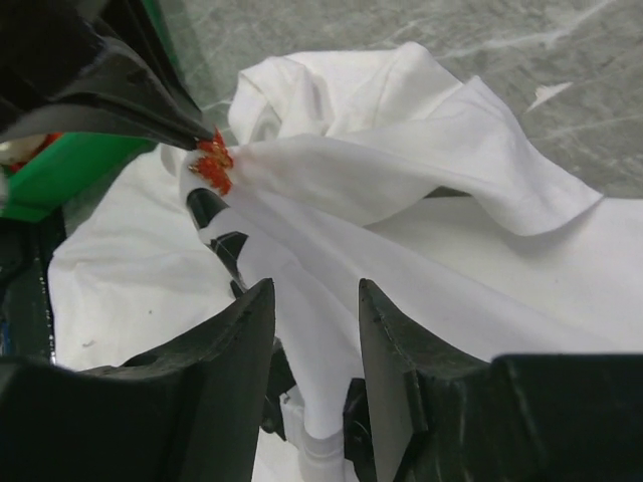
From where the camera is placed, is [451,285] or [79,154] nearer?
[451,285]

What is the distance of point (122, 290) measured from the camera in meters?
0.343

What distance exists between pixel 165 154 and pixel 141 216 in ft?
0.196

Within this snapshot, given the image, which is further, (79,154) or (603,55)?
(79,154)

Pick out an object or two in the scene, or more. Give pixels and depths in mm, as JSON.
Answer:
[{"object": "brooch", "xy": [213, 164], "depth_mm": 225}, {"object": "garment", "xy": [433, 161], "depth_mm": 222}]

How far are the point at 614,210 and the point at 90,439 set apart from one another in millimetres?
252

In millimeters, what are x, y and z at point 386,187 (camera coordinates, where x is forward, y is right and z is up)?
(234, 34, 30)

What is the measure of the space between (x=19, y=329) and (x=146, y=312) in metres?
0.172

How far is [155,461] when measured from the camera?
0.056 meters

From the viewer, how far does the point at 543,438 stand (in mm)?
29

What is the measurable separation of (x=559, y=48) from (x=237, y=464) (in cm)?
28.4

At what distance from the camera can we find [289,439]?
9.96 inches

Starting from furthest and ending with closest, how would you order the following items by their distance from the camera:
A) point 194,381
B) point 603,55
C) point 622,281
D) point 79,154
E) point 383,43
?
point 79,154 > point 383,43 > point 603,55 > point 622,281 > point 194,381

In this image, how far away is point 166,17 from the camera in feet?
1.349

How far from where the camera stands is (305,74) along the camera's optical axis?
30.8cm

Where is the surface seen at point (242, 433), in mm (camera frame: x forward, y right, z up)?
(94, -21, -46)

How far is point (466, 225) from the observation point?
24.2 cm

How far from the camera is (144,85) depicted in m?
0.150
